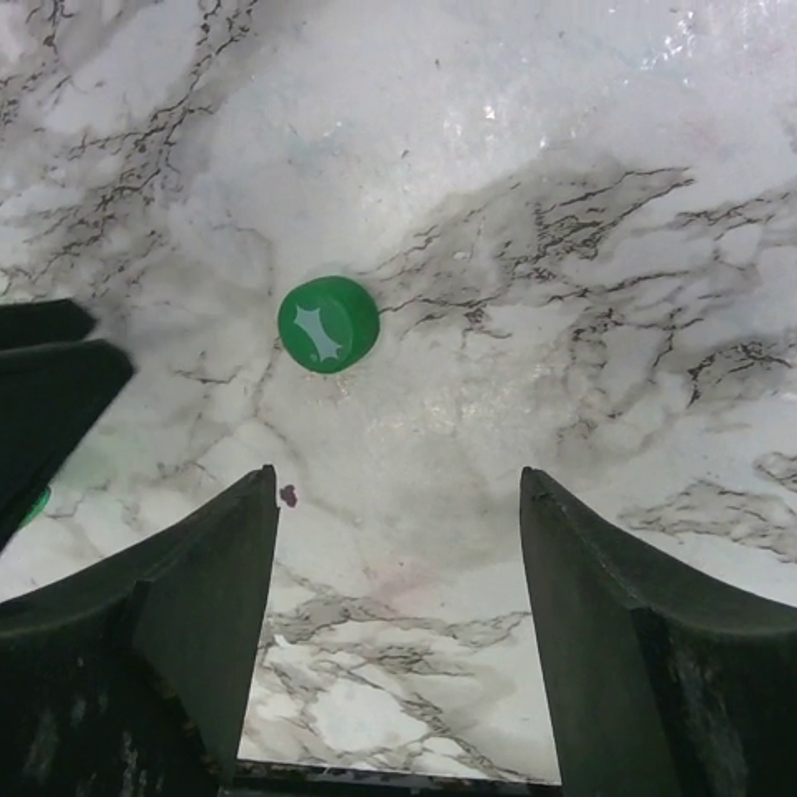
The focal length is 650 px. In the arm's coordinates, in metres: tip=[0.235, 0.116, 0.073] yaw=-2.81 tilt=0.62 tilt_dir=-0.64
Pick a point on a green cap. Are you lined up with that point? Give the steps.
Green cap: pixel (326, 319)
Spot straight below the gripper: (478, 398)
Offset right in the image ≈ -0.044 m
Offset up in the image ≈ 0.025 m
Image right, in the arm's axes = (cos(yaw), sin(yaw)) = (cos(-2.81), sin(-2.81)) = (-0.946, -0.326)
Image up, in the arm's axes = (-sin(yaw), cos(yaw)) = (0.326, -0.946)
Move = offset right × image right + offset up × image up = -0.044 × (-0.946, -0.326) + 0.025 × (0.326, -0.946) = (0.050, -0.009) m
Goal = tip + move = (0.235, 0.116) + (0.050, -0.009) = (0.285, 0.107) m
Length of the move = √(0.050² + (-0.009)²) = 0.051 m
Lined up (within 0.02 m)? 0.051 ≥ 0.02, so no
